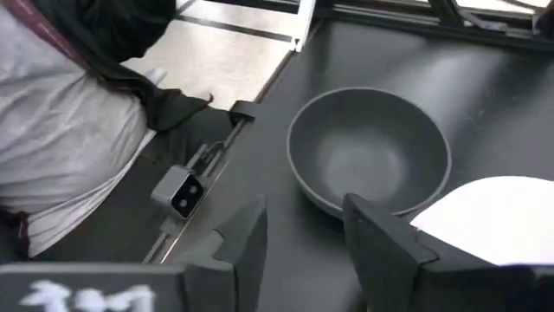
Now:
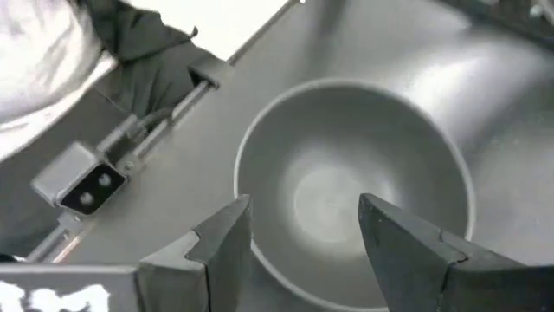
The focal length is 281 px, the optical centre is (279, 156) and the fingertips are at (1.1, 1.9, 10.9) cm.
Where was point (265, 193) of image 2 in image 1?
[308, 170]
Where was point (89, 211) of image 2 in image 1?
[185, 214]
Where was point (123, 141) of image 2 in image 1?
[199, 163]
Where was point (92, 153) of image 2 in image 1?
[185, 170]
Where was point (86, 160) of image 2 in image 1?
[183, 174]
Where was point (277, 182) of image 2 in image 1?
[314, 164]
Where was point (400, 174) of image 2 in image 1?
[400, 145]
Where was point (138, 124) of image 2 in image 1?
[206, 150]
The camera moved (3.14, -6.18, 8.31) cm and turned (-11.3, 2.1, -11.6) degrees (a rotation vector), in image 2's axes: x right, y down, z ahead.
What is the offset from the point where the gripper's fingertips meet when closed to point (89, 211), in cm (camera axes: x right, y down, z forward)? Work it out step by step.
Same point in image 1: (185, 214)
Lens distortion: small
With the camera's turn undone = (185, 214) rotated by (11.3, -2.1, 11.6) degrees = (171, 138)
Parallax in x = 171 - 89 = 82 px
Pixels from centre = 171 - 279 = -108 px
Depth = (focal length * move right - pixels from centre * move ahead) / parallax = (281 * 3.14 - (-108) * 8.31) / 82 = (882.34 - (-897.48)) / 82 = 1779.82 / 82 = 21.7 cm
Right of the camera = (x - centre x) * depth / focal length = (89 - 279) * 21.7 / 281 = -14.7 cm
Down from the camera = (y - centre y) * depth / focal length = (211 - 156) * 21.7 / 281 = 4.2 cm
From the fingertips = (right, down, depth) - fingertips = (-14.7, 4.2, 21.7) - (1.1, 1.9, 10.9) = (-15.8, 2.3, 10.8) cm
Would the fingertips close on that exact spot? no
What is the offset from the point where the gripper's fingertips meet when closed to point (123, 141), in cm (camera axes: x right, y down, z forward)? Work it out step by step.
Same point in image 1: (199, 163)
Lens distortion: small
With the camera's turn undone = (199, 163) rotated by (11.3, -2.1, 11.6) degrees = (192, 89)
Parallax in x = 192 - 123 = 69 px
Pixels from centre = 192 - 279 = -87 px
Depth = (focal length * move right - pixels from centre * move ahead) / parallax = (281 * 3.14 - (-87) * 8.31) / 69 = (882.34 - (-722.97)) / 69 = 1605.31 / 69 = 23.3 cm
Right of the camera = (x - centre x) * depth / focal length = (123 - 279) * 23.3 / 281 = -12.9 cm
Down from the camera = (y - centre y) * depth / focal length = (141 - 156) * 23.3 / 281 = -1.2 cm
From the fingertips = (right, down, depth) - fingertips = (-12.9, -1.2, 23.3) - (1.1, 1.9, 10.9) = (-14.0, -3.1, 12.4) cm
Would the fingertips close on that exact spot? no
